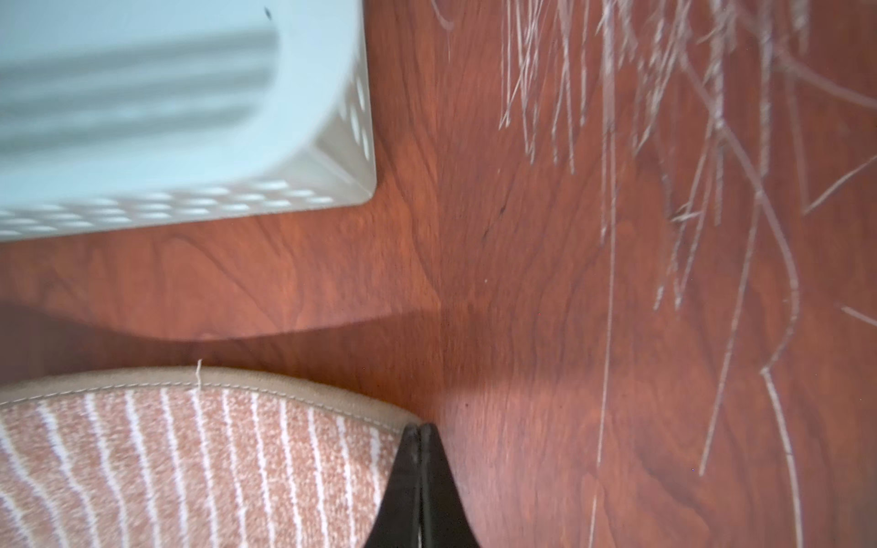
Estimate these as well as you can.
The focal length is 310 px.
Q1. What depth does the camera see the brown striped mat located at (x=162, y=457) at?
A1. 11.9 centimetres

